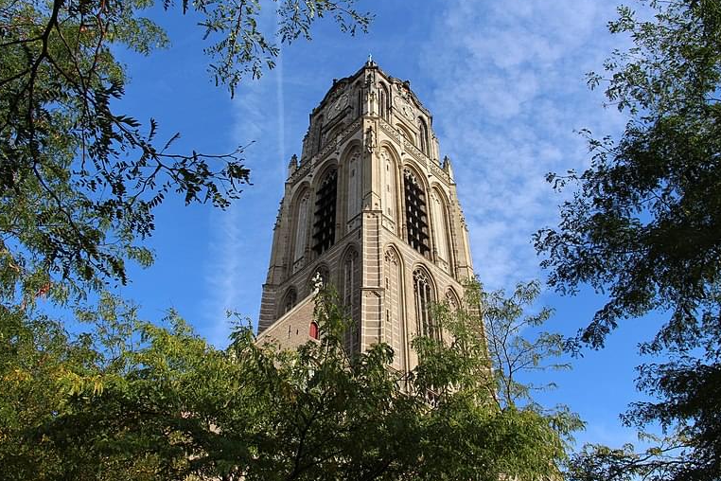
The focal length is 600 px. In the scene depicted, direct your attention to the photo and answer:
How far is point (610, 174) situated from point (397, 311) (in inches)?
736

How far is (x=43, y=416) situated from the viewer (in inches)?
400

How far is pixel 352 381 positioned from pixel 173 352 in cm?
398

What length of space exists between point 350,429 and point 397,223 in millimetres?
24861

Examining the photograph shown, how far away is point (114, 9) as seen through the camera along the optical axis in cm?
601

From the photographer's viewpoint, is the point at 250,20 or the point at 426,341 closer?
the point at 250,20

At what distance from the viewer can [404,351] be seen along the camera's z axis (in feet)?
83.4

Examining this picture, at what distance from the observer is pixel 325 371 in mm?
8268

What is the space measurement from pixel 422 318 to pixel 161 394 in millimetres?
20968

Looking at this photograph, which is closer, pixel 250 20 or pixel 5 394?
pixel 250 20

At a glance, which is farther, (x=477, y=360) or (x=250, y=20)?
(x=477, y=360)

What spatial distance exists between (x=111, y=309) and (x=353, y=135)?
27.5m

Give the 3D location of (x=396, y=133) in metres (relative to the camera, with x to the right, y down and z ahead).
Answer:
(2.44, -7.11, 40.15)

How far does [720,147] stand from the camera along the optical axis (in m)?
8.22

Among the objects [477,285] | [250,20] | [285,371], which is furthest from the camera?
[477,285]

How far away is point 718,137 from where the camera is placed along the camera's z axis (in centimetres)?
824

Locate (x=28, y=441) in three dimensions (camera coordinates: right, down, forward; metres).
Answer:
(-4.82, 2.92, 8.80)

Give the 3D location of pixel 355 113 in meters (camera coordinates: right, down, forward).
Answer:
(-0.37, -9.18, 43.36)

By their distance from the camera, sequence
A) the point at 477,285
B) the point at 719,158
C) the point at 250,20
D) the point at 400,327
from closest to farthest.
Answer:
1. the point at 250,20
2. the point at 719,158
3. the point at 477,285
4. the point at 400,327

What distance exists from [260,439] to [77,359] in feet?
15.4

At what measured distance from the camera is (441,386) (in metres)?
9.73

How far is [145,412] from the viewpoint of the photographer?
851 cm

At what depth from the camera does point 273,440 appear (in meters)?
8.41
